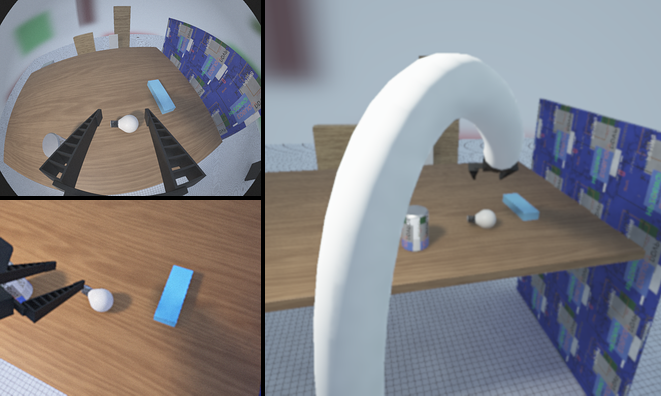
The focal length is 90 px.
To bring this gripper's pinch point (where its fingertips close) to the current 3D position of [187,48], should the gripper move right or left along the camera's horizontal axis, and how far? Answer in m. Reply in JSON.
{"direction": "right", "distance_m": 0.411}

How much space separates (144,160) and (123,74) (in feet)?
1.348

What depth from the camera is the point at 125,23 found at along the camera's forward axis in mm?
1583

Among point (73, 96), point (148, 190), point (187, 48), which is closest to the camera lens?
point (73, 96)

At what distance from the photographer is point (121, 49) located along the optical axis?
0.689 meters

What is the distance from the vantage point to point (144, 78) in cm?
47.5

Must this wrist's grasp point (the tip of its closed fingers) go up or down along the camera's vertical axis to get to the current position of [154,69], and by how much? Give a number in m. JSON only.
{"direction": "up", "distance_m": 0.200}

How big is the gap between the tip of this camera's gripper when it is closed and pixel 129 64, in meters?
0.465

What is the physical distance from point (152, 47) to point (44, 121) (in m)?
0.955

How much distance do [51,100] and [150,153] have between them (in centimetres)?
52.1

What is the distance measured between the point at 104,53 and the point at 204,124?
0.785 m

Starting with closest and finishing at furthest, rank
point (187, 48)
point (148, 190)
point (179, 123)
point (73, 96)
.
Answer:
point (179, 123), point (73, 96), point (187, 48), point (148, 190)

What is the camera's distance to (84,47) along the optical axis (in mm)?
1523

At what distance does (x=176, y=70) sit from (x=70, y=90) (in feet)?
2.153

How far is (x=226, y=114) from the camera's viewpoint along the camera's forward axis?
0.297 m

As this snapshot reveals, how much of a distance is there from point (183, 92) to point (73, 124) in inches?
20.80

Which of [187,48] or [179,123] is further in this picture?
[187,48]

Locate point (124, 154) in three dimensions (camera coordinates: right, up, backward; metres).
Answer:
(-0.018, -0.180, -0.259)

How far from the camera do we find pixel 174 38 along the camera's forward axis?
0.589m

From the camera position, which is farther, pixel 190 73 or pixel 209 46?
pixel 190 73

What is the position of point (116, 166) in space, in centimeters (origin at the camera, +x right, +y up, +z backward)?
(-4.5, -21.3, -23.3)

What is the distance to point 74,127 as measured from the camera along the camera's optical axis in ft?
0.985

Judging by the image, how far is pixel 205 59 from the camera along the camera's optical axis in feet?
1.270

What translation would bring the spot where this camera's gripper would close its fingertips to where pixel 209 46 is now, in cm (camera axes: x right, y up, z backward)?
(44.9, 30.8, -18.3)

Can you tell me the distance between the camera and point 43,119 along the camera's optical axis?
0.301 meters

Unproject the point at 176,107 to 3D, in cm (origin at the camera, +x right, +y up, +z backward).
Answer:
(20.5, -4.2, -37.1)

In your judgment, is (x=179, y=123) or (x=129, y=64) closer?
(x=179, y=123)
